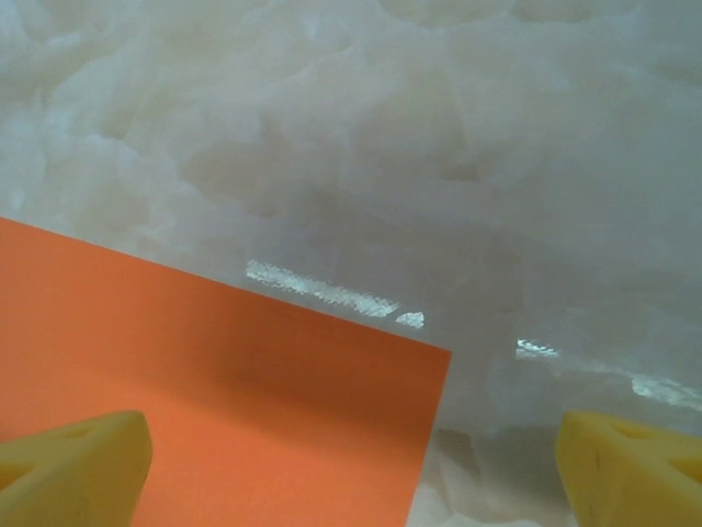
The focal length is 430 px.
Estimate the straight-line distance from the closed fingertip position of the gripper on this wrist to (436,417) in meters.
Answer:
0.027

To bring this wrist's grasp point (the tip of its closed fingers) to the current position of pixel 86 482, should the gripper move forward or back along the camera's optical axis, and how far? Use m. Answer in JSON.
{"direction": "back", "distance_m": 0.021}

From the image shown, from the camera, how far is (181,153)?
0.130 m

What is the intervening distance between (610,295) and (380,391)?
61 mm

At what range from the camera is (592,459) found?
0.262ft

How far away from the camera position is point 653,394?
10.0cm

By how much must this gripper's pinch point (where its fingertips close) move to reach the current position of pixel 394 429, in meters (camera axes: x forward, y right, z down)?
(0.019, 0.011, 0.007)

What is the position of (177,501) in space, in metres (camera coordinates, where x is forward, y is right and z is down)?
(0.125, -0.051, 0.068)

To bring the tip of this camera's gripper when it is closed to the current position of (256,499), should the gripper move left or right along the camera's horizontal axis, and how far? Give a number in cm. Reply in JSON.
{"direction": "left", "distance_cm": 2.7}

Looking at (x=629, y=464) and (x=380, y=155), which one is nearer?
(x=629, y=464)

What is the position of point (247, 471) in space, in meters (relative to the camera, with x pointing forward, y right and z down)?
(0.121, -0.029, 0.057)

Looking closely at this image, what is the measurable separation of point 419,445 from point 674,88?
0.107m

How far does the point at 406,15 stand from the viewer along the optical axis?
11.7cm

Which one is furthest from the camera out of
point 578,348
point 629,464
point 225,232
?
point 225,232

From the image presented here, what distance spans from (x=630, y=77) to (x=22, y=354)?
194 millimetres

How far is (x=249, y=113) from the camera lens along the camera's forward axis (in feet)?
0.412

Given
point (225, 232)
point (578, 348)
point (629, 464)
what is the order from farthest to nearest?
point (225, 232) > point (578, 348) > point (629, 464)

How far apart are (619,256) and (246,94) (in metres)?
0.109

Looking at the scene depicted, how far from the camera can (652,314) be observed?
3.97 inches

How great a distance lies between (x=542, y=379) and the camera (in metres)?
0.105

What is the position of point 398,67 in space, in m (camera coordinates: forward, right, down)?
(0.117, 0.013, -0.054)

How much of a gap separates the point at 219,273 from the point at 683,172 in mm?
122

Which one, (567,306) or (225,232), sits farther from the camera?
(225,232)

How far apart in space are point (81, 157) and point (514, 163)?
13.2cm

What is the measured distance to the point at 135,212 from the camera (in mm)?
132

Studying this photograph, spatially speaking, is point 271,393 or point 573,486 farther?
point 271,393

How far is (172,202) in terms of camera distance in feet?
0.425
